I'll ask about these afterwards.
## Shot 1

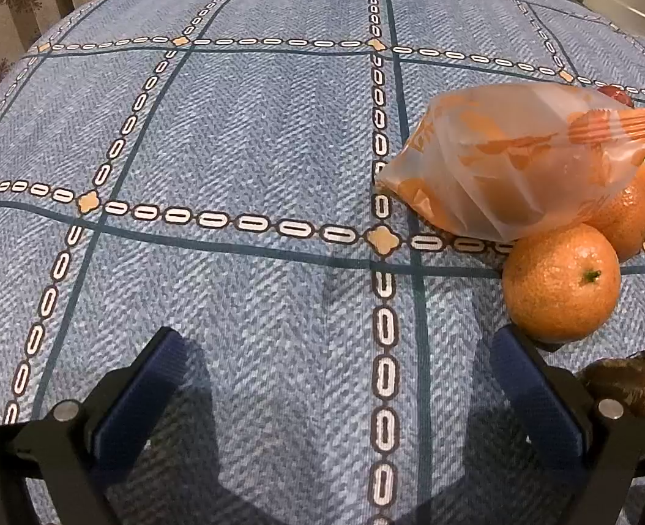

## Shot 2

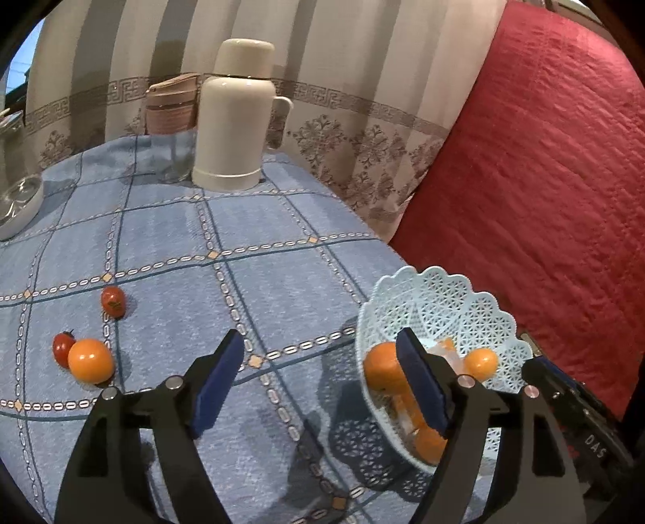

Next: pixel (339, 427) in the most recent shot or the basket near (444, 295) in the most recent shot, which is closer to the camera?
pixel (339, 427) in the most recent shot

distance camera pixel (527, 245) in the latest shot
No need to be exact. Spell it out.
sixty-six centimetres

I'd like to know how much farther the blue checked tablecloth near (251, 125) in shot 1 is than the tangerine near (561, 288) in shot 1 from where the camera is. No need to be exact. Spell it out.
seven centimetres

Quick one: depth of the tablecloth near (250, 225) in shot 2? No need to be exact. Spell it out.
thirty-one centimetres

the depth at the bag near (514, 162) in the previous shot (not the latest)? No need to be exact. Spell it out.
nine centimetres

